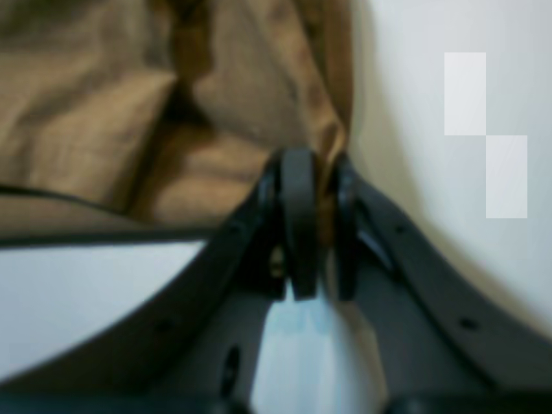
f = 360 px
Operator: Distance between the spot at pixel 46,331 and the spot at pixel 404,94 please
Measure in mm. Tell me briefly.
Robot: From the spot at pixel 46,331 to the spot at pixel 404,94 it is 158 mm.
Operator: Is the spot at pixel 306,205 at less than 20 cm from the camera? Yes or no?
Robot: Yes.
